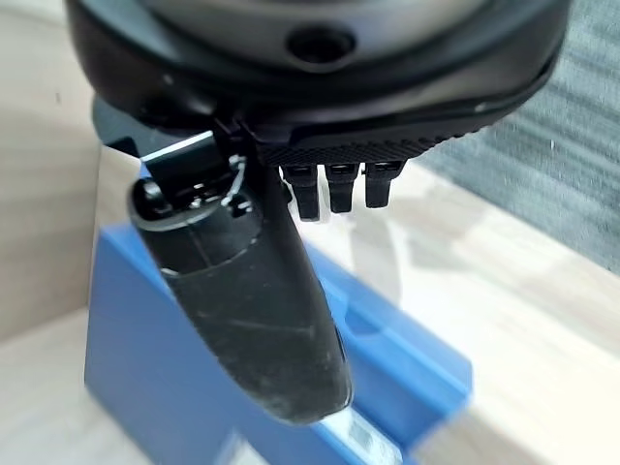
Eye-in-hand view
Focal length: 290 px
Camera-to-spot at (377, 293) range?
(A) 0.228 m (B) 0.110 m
A
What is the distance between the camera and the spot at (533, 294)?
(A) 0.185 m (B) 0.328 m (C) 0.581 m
A
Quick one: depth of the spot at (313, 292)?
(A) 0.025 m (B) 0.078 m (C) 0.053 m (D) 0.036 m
B
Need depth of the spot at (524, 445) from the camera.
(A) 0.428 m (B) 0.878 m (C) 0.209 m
C
